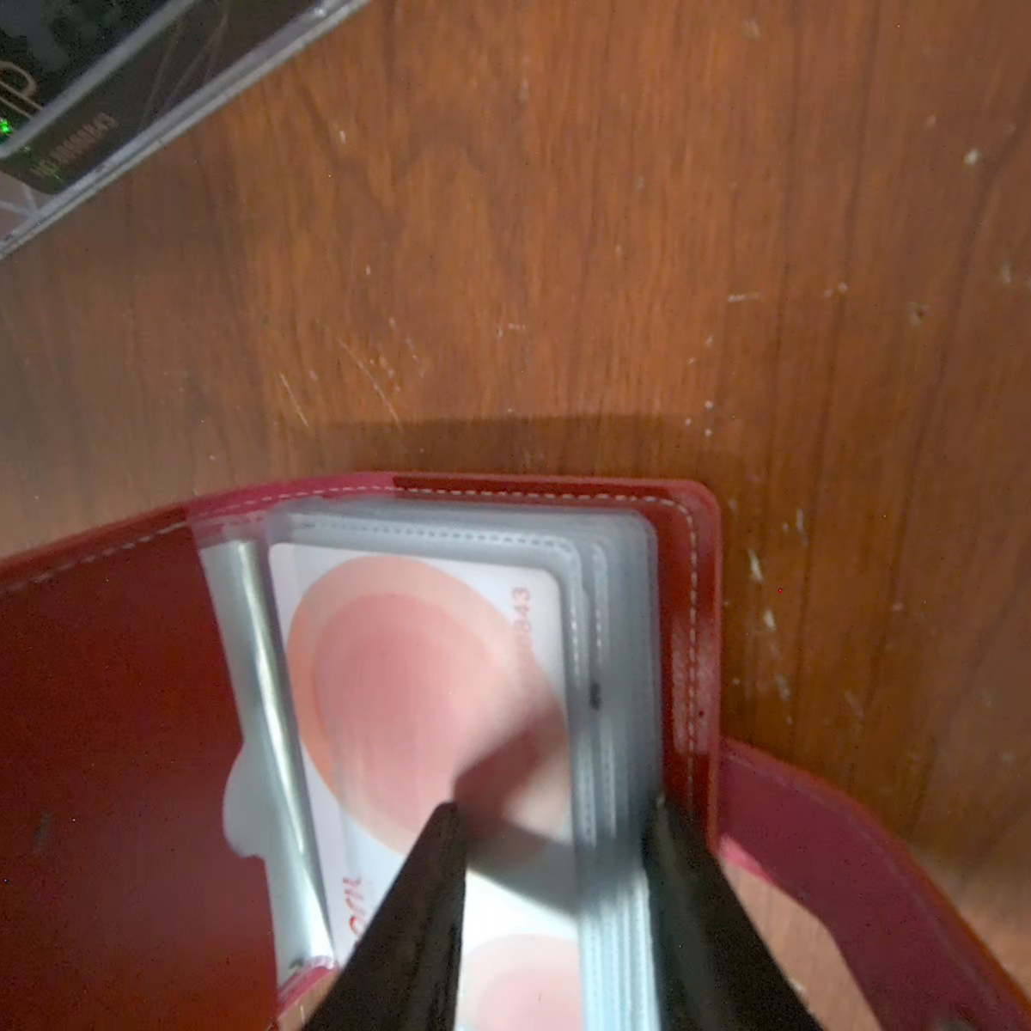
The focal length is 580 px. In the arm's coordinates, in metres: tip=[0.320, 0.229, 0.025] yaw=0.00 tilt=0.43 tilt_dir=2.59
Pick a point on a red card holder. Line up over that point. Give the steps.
Red card holder: pixel (9, 878)
Where the gripper would land: (552, 834)
Offset right in the image ≈ -0.062 m
Offset up in the image ≈ 0.008 m (measured parallel to the ground, though from here the point appears below the landing spot)
Image right, in the arm's axes = (cos(yaw), sin(yaw)) = (cos(0.00), sin(0.00)) = (1.000, 0.000)
Image up, in the arm's axes = (-sin(yaw), cos(yaw)) = (0.000, 1.000)
Move = offset right * image right + offset up * image up = -0.062 * (1.000, 0.000) + 0.008 * (0.000, 1.000) = (-0.062, 0.008) m
New position = tip + move = (0.320, 0.229) + (-0.062, 0.008) = (0.258, 0.237) m
Length of the move = sqrt((-0.062)^2 + 0.008^2) = 0.063 m
Lined up to begin with (within 0.02 m)? 0.063 >= 0.02, so no
